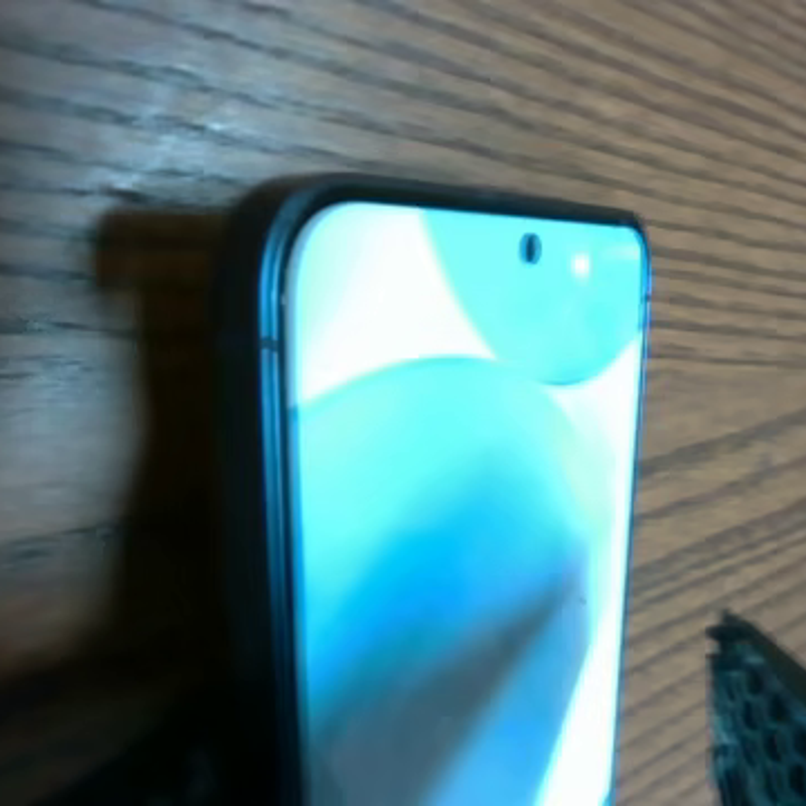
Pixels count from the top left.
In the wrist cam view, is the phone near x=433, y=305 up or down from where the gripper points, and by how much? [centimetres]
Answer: up: 4.5 centimeters
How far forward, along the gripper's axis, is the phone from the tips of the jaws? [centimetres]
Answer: 1.0 centimeters
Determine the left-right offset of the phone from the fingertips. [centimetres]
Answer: left: 0.6 centimeters
